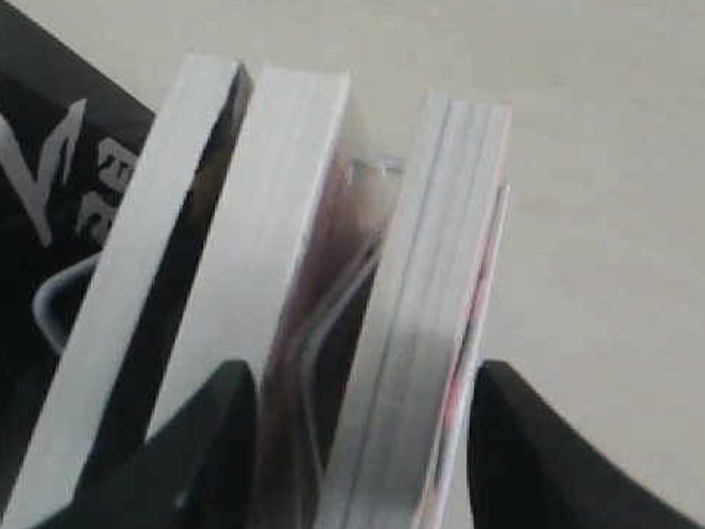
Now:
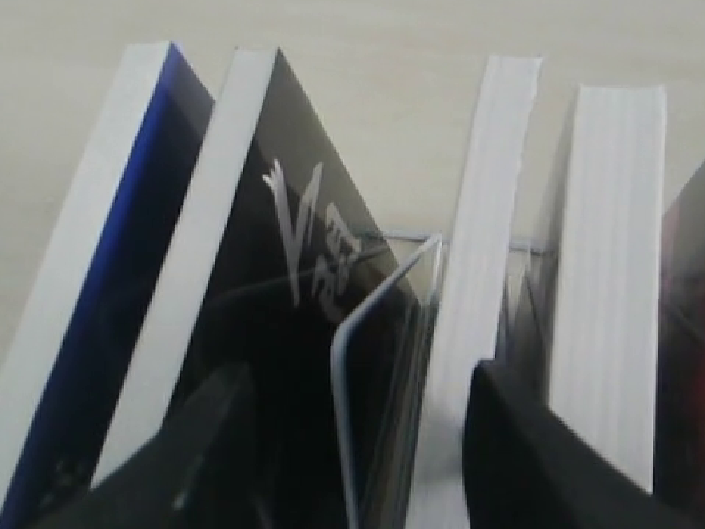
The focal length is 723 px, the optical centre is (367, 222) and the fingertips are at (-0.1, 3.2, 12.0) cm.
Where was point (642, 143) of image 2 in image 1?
[309, 137]
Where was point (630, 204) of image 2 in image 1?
[280, 202]
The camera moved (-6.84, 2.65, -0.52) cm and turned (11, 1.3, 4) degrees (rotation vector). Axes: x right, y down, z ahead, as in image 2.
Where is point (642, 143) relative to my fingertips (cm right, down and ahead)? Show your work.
Match in image 1: (309, 137)
Lens distortion: small
Corrected for the turn = (309, 137) rotated by (-11, -1.3, -4) degrees = (292, 281)
Parallax in x = 292 - 642 = -350 px
Pixels from centre = 292 - 367 = -75 px
Depth = (focal length * move right - pixels from centre * move ahead) / parallax = (723 * (-6.84) - (-75) * (-0.52)) / (-350) = (-4945.32 - 39) / (-350) = -4984.32 / (-350) = 14.2 cm
Right of the camera = (x - centre x) * depth / focal length = (642 - 367) * 14.2 / 723 = 5.4 cm
Down from the camera = (y - centre y) * depth / focal length = (143 - 222) * 14.2 / 723 = -1.6 cm
Offset = (right, down, depth) - fingertips = (5.4, -1.6, 14.2) - (-0.1, 3.2, 12.0) = (5.5, -4.8, 2.2) cm
Between the fingers? no
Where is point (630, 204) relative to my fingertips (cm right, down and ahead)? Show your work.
Match in image 1: (280, 202)
Lens distortion: small
Corrected for the turn = (280, 202) rotated by (-11, -1.3, -4) degrees = (266, 349)
Parallax in x = 266 - 630 = -364 px
Pixels from centre = 266 - 367 = -101 px
Depth = (focal length * move right - pixels from centre * move ahead) / parallax = (723 * (-6.84) - (-101) * (-0.52)) / (-364) = (-4945.32 - 52.52) / (-364) = -4997.84 / (-364) = 13.7 cm
Right of the camera = (x - centre x) * depth / focal length = (630 - 367) * 13.7 / 723 = 5.0 cm
Down from the camera = (y - centre y) * depth / focal length = (204 - 222) * 13.7 / 723 = -0.3 cm
Offset = (right, down, depth) - fingertips = (5.0, -0.3, 13.7) - (-0.1, 3.2, 12.0) = (5.1, -3.5, 1.7) cm
Between the fingers? no
